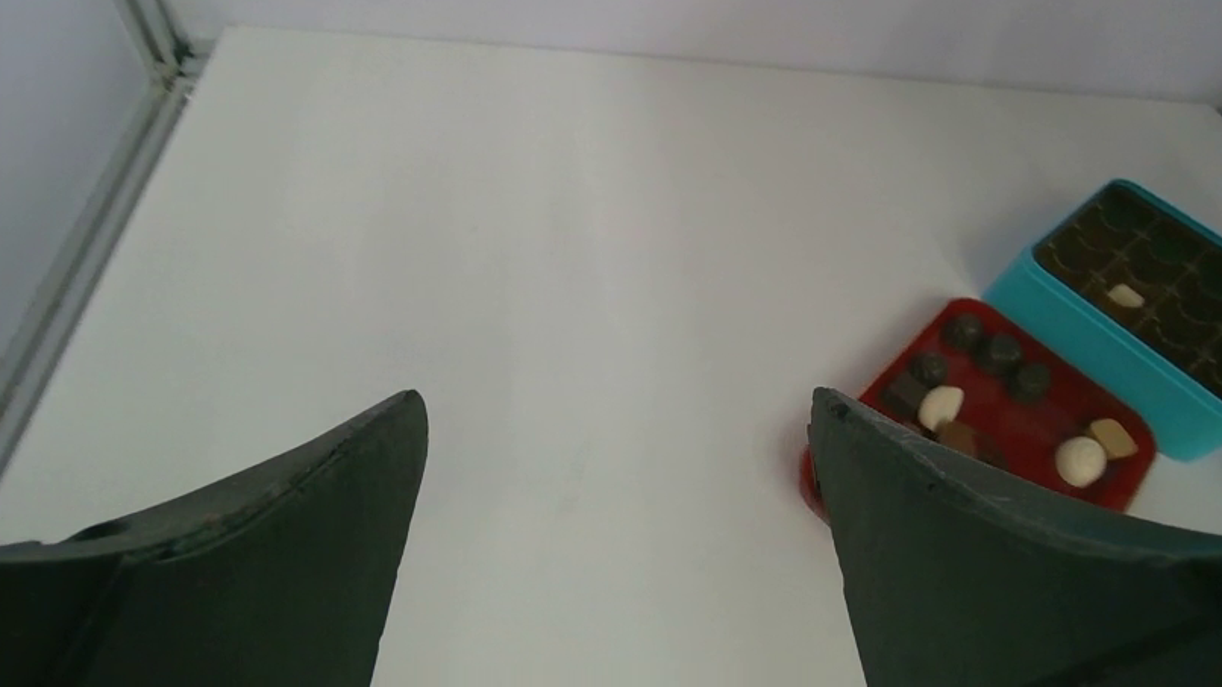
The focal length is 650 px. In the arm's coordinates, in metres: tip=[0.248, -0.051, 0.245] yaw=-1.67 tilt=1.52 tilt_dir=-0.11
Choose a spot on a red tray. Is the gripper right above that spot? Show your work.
Red tray: at (1028, 428)
Where the gripper would land: (556, 628)
Error right in the picture ≈ 0.326 m
Error up in the picture ≈ 0.138 m
Picture right, in the arm's axes = (cos(yaw), sin(yaw)) = (cos(-1.67), sin(-1.67)) = (-0.099, -0.995)
Picture up, in the arm's axes = (-sin(yaw), cos(yaw)) = (0.995, -0.099)
Move = error right × picture right + error up × picture up = 0.326 × (-0.099, -0.995) + 0.138 × (0.995, -0.099) = (0.105, -0.338) m
Goal = tip + move = (0.248, -0.051) + (0.105, -0.338) = (0.353, -0.389) m
Length of the move = √(0.105² + (-0.338)²) = 0.354 m
Lined up (within 0.02 m)? 0.354 ≥ 0.02, so no
